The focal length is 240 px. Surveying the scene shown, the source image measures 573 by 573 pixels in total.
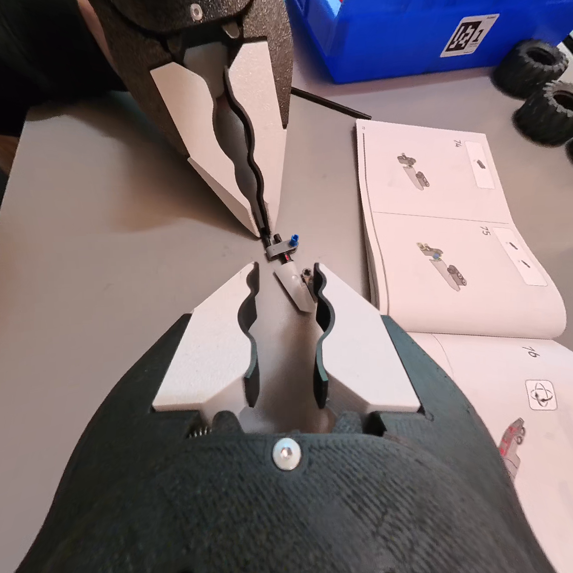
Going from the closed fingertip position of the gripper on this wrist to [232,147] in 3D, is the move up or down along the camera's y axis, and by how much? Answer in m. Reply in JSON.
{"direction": "up", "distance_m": 0.105}

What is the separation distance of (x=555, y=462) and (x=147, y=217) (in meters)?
0.297

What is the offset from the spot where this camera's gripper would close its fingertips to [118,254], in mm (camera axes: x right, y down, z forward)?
(-117, -8, 14)

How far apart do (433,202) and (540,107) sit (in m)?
0.148

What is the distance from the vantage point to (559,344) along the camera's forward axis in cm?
16.1

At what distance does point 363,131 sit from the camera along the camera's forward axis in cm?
21.6

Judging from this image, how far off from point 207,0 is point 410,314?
7.76 inches

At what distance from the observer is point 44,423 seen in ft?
0.428

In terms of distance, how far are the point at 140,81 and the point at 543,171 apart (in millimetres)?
327

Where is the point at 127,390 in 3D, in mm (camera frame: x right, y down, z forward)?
(-43, 28, 66)

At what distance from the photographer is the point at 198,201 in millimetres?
185

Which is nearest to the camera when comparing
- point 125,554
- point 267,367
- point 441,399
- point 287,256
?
point 125,554

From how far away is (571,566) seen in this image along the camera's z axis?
125mm

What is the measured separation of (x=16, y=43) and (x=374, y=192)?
0.905 feet

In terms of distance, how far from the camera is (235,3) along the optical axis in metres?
0.117

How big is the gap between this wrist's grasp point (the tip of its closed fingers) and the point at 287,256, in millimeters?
20

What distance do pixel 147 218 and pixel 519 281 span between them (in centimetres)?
26.8

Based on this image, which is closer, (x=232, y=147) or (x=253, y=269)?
(x=253, y=269)

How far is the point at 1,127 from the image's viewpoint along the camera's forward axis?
8.00 inches

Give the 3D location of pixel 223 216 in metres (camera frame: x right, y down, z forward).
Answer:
(-0.048, -0.053, 0.183)

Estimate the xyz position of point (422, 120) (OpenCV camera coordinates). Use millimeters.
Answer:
(132, -162, 234)

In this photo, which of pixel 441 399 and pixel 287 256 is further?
pixel 287 256

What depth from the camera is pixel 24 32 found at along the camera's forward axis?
0.537ft

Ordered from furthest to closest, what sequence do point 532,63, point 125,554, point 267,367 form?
point 532,63 > point 267,367 > point 125,554

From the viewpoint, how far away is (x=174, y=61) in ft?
0.415

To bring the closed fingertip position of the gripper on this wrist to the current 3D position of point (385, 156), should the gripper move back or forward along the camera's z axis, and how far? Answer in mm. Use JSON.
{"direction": "forward", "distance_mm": 58}

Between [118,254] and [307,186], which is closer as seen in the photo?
[118,254]
